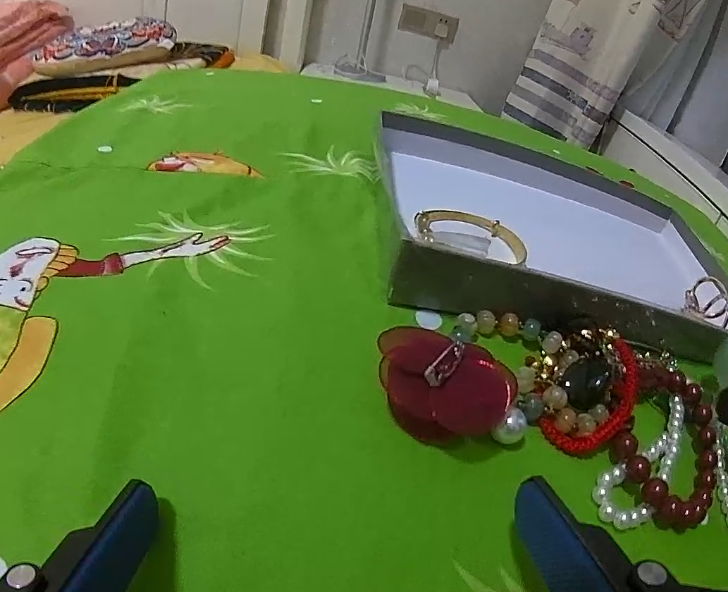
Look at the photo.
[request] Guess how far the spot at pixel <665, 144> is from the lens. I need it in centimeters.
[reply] Somewhere near 64.8 cm.
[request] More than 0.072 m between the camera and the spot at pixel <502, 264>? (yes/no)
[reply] Yes
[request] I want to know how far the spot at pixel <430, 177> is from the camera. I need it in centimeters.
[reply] 28.6 cm from the camera.
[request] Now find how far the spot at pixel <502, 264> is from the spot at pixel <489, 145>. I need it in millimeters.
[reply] Estimated: 175 mm.
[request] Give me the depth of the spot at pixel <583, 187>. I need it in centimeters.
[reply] The spot at pixel <583, 187> sits about 32.5 cm away.
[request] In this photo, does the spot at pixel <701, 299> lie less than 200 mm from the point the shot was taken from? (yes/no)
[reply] No
